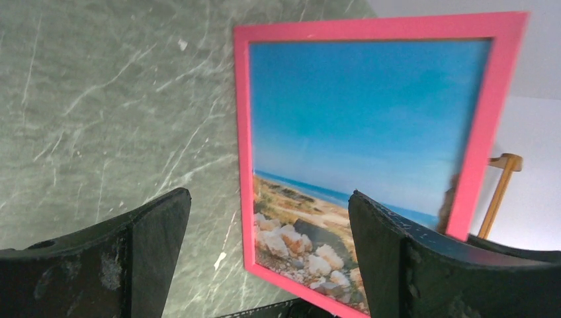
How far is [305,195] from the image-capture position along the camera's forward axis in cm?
44.2

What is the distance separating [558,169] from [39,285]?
1007 millimetres

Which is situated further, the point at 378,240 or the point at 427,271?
the point at 378,240

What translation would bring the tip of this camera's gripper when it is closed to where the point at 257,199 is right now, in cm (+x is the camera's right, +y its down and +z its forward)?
(-3.3, 4.9, 34.8)

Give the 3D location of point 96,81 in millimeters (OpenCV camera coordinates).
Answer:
(-206, -88, 317)

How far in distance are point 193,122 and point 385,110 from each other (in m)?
0.260

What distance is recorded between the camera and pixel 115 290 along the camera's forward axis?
0.270ft

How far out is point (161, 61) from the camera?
0.358 meters

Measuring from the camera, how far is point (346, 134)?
37.9 cm

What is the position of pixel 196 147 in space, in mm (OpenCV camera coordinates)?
(-124, -20, 423)

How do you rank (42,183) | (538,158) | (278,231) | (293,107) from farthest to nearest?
(538,158) > (278,231) > (293,107) > (42,183)

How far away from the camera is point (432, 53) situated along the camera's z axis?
0.992ft

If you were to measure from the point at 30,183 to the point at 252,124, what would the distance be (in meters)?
0.283

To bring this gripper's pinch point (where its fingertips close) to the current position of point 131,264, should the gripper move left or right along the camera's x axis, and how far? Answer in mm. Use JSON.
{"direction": "left", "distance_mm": 41}

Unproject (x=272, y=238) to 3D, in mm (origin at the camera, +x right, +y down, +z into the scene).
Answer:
(-13, 138, 505)

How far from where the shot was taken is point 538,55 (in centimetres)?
60.0

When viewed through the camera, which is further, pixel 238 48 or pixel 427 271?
pixel 238 48

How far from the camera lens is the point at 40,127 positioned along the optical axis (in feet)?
0.963

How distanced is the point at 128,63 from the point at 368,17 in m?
0.516

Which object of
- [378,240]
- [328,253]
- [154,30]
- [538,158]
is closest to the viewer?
[378,240]

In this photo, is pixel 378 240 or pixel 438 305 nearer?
pixel 438 305

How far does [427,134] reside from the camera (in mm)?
324

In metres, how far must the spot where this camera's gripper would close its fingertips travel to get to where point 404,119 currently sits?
0.248

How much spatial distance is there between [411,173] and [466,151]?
6.3 centimetres

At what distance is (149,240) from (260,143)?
361mm

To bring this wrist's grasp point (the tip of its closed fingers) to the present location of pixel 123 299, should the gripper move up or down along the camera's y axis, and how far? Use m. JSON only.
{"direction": "down", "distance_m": 0.025}

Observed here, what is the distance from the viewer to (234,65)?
43.1 cm
